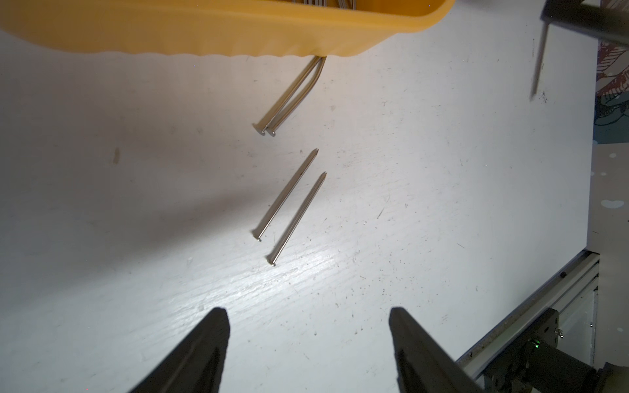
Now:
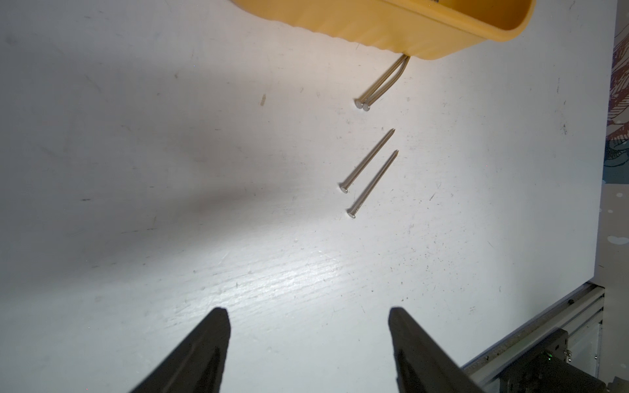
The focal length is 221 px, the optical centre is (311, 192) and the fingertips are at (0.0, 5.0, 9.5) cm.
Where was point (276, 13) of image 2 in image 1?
[101, 44]
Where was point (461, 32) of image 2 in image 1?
[358, 29]
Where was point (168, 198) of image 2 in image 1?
out of view
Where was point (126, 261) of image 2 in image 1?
out of view
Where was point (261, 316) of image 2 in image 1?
out of view
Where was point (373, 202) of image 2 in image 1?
[301, 240]
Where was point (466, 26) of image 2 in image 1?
[355, 24]
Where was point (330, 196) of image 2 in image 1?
[241, 246]
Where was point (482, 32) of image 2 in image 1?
[383, 27]
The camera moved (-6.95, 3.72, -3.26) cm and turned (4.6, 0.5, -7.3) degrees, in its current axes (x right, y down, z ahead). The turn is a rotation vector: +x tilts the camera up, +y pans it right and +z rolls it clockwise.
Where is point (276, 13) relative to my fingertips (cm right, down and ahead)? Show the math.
Same point in image 1: (101, 44)
Lens distortion: small
Without the rotation = (101, 44) rotated by (-4.6, -0.5, 7.3) degrees = (127, 44)
Parallax in x = 127 - 276 = -149 px
Pixels from centre = 127 - 311 = -184 px
Depth = (focal length * move right - pixels from centre * move ahead) / parallax = (221 * (-6.95) - (-184) * (-3.26)) / (-149) = (-1535.95 - 599.84) / (-149) = -2135.79 / (-149) = 14.3 cm
Right of the camera ~ -2.3 cm
Down from the camera ~ -10.8 cm
From the fingertips = (right, down, depth) - fingertips = (-2.3, -10.8, 14.3) - (0.0, 5.0, 9.5) = (-2.3, -15.8, 4.8) cm
Between the fingers? no
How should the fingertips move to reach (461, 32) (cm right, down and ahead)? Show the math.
Same point in image 1: (358, 29)
Lens distortion: small
Without the rotation = (358, 29) rotated by (-4.6, -0.5, 7.3) degrees = (372, 62)
Parallax in x = 372 - 461 = -89 px
Pixels from centre = 372 - 311 = 61 px
Depth = (focal length * move right - pixels from centre * move ahead) / parallax = (221 * (-6.95) - 61 * (-3.26)) / (-89) = (-1535.95 - (-198.86)) / (-89) = -1337.09 / (-89) = 15.0 cm
Right of the camera ~ 10.2 cm
Down from the camera ~ -10.2 cm
From the fingertips = (right, down, depth) - fingertips = (10.2, -10.2, 15.0) - (0.0, 5.0, 9.5) = (10.2, -15.2, 5.5) cm
Between the fingers? no
